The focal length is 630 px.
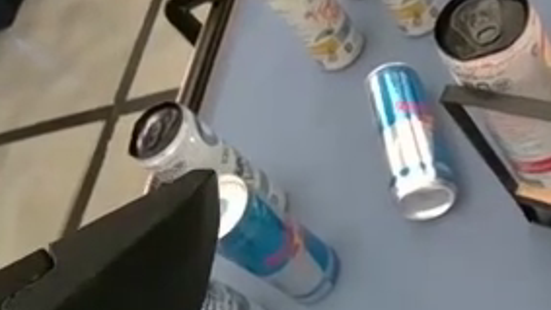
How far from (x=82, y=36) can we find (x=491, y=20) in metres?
2.502

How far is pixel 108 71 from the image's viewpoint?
237.5 cm

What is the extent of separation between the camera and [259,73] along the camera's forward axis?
2.341 feet

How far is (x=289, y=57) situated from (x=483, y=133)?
35.1cm

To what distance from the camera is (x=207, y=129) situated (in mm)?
520

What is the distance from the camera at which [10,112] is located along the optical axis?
2.604 meters

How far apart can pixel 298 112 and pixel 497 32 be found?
35.0 centimetres

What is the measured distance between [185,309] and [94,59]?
249.3cm

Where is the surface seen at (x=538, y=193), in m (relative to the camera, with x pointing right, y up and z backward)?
(0.181, -0.027, -0.418)

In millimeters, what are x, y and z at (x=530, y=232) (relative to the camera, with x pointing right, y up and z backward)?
(191, -59, -458)

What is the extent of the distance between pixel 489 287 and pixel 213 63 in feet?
1.442

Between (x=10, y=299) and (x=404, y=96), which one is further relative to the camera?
(x=404, y=96)

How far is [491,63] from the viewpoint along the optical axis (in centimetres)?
31.1

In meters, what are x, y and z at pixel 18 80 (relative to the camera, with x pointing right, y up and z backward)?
(-1.031, 0.309, -2.709)

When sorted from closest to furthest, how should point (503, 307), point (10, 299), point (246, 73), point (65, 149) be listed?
point (10, 299), point (503, 307), point (246, 73), point (65, 149)

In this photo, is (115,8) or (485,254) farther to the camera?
(115,8)

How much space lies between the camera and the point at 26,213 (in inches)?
86.00

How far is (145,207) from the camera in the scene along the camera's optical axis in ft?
0.304

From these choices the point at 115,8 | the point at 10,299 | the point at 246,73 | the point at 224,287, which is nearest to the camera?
the point at 10,299

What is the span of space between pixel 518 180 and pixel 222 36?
45.9 cm

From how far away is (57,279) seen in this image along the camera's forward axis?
0.237 feet

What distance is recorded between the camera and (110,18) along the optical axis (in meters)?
2.589
